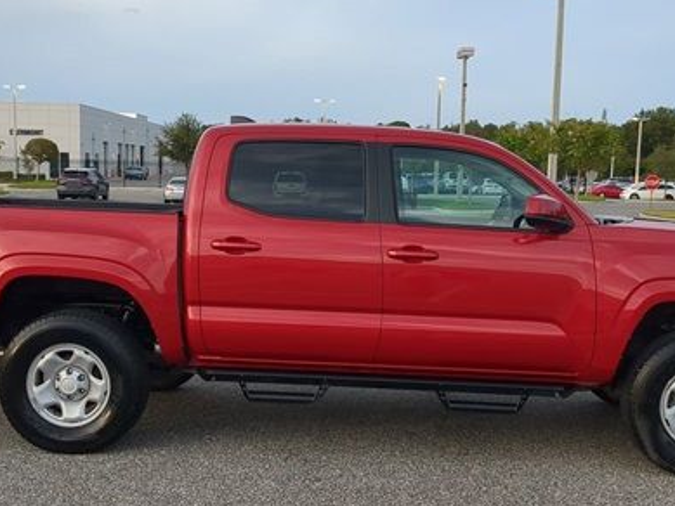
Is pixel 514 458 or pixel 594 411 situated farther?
pixel 594 411

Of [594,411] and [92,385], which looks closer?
[92,385]

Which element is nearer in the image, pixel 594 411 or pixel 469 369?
pixel 469 369

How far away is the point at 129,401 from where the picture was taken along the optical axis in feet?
17.8

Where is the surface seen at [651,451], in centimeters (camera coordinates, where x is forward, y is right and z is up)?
(523, 175, -111)

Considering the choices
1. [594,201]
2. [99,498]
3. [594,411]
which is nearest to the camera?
[99,498]

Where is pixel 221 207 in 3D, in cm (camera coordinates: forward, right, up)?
(545, -66, 26)

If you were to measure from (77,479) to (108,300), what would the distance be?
3.91ft

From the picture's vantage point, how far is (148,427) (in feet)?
20.1

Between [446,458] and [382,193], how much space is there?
1593 millimetres

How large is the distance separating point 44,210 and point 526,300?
283 cm

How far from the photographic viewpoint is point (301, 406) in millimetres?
6675

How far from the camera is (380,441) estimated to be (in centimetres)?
585

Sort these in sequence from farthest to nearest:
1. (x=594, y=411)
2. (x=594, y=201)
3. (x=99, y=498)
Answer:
(x=594, y=201) → (x=594, y=411) → (x=99, y=498)

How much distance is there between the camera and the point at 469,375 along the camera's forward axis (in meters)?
5.42

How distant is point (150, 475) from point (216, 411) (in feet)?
4.73

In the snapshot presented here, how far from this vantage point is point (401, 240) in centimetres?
531

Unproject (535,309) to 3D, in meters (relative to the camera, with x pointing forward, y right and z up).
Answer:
(5.26, 1.10, -0.31)

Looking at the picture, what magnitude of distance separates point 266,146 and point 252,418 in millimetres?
1892

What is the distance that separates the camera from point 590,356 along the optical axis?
5267mm

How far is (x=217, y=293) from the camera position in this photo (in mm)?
5384

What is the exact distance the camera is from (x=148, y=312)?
5426 millimetres

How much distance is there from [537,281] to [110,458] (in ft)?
8.61
